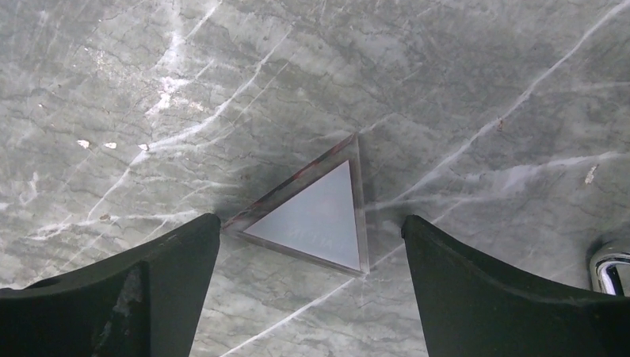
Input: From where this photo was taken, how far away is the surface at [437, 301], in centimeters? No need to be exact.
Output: 11cm.
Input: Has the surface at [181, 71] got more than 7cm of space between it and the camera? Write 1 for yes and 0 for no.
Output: 1
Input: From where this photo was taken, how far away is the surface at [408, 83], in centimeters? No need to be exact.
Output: 12cm, roughly.
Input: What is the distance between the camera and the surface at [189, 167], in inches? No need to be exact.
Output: The surface at [189, 167] sits about 6in away.
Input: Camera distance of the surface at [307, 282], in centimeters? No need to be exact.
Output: The camera is 17cm from the surface at [307, 282].
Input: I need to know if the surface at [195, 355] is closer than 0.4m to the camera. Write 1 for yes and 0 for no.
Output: 1
